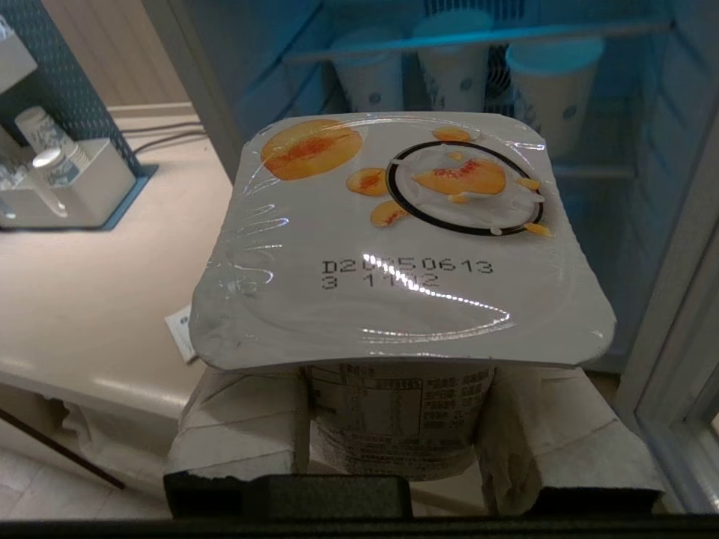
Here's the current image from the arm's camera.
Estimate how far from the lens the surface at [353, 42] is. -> About 0.478 m
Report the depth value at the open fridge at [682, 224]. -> About 0.296 m
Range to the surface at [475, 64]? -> About 0.452 m
